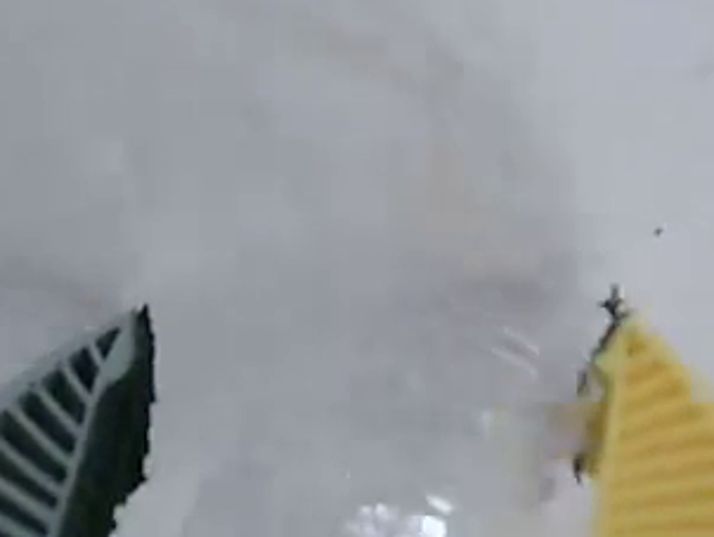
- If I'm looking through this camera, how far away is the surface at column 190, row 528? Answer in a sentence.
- The surface at column 190, row 528 appears at a camera distance of 13.5 centimetres.
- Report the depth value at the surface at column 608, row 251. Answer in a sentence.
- The surface at column 608, row 251 has a depth from the camera of 12.2 centimetres.
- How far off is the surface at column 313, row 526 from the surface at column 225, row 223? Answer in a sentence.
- Going straight from the surface at column 225, row 223 to the surface at column 313, row 526 covers 4.1 centimetres.
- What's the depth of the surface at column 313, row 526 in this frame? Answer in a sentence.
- The range from the camera to the surface at column 313, row 526 is 13.5 centimetres.
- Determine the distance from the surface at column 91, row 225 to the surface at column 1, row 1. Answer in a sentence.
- In the real scene, the surface at column 91, row 225 and the surface at column 1, row 1 are separated by 2.7 centimetres, point to point.
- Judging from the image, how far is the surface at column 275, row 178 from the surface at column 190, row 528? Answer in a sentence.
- The Euclidean distance from the surface at column 275, row 178 to the surface at column 190, row 528 measures 4.7 centimetres.
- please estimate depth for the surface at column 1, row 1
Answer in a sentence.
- The surface at column 1, row 1 sits 11.0 centimetres from the camera.
